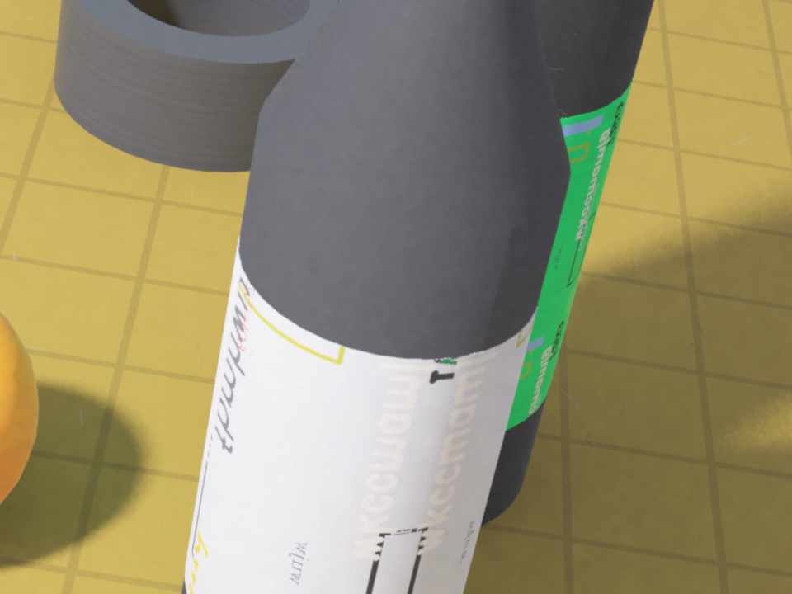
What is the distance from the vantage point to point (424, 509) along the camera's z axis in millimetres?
569

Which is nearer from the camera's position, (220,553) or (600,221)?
(220,553)

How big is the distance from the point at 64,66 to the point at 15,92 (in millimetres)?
25

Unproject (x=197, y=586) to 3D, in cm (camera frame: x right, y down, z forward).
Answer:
(-5.3, 7.7, 60.9)

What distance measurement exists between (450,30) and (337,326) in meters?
0.076

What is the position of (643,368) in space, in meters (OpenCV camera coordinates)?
(0.087, 0.025, 0.808)

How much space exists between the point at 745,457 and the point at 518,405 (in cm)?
11.5

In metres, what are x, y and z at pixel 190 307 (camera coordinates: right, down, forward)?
(-0.071, 0.004, 0.791)

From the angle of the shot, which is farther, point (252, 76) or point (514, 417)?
point (252, 76)

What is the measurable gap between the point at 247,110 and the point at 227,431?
0.957 feet

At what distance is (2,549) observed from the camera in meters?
0.678

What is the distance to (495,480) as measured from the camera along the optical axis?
714mm

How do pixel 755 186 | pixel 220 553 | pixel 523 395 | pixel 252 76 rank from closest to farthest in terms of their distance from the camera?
1. pixel 220 553
2. pixel 523 395
3. pixel 252 76
4. pixel 755 186

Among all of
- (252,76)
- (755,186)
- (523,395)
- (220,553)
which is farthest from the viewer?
(755,186)

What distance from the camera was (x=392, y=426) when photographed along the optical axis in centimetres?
54.9

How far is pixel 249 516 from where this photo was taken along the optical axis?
578 millimetres

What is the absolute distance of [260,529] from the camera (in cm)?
57.7

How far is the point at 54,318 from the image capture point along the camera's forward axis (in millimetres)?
773

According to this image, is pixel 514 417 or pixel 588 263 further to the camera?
pixel 588 263

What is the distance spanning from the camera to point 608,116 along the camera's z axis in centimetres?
64.4

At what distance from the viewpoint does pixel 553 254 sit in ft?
2.176

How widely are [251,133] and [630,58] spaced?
9.79 inches

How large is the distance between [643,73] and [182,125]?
0.756 feet
